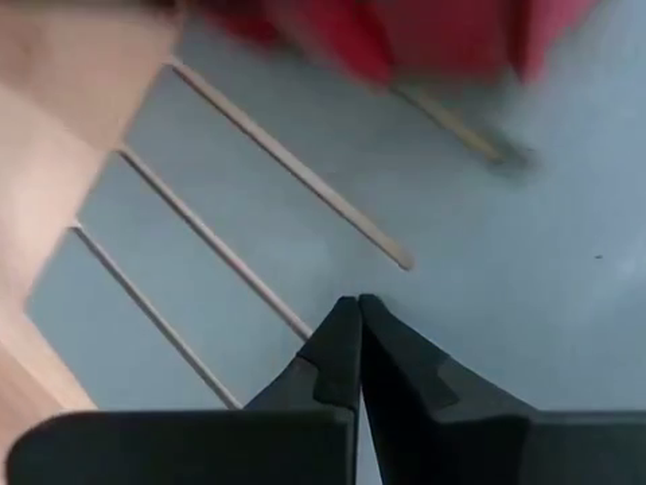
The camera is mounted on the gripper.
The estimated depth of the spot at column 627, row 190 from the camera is 0.091 m.
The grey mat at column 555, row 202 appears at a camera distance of 0.096 m.
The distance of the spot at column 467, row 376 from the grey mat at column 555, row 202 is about 0.050 m.
